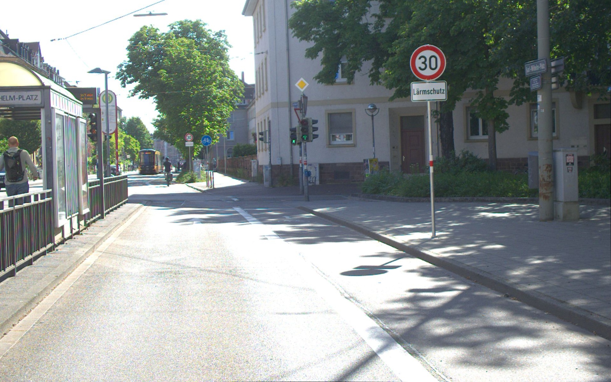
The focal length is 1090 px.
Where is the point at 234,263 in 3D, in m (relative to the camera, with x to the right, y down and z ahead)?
(-0.98, 1.07, 15.47)

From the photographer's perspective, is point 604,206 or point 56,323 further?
point 604,206

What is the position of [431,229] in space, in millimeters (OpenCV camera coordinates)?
(2334, 772, 19940)

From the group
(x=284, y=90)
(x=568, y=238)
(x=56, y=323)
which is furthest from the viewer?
(x=284, y=90)

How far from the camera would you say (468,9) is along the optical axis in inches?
1258

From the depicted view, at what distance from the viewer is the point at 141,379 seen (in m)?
7.52

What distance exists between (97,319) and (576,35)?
16.0 meters

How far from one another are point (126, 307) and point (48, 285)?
1.73m

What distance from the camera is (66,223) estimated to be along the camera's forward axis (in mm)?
17166

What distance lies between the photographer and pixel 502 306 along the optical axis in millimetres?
10821

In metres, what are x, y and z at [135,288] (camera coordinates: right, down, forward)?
(-1.94, 1.17, 12.58)

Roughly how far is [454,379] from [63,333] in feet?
12.1

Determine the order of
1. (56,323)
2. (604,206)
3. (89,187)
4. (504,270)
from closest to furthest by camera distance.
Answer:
1. (56,323)
2. (504,270)
3. (89,187)
4. (604,206)

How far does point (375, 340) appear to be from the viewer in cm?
888

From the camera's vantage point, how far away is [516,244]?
16.3 meters

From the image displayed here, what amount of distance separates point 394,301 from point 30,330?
3727 mm

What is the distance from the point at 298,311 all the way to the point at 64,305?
245 cm

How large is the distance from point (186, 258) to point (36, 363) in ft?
26.4

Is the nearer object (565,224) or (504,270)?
(504,270)

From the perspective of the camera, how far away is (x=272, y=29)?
188 ft

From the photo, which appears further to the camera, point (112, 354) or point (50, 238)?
point (50, 238)

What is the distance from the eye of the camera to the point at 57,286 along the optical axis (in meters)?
12.4

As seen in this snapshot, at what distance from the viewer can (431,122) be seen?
5207 centimetres
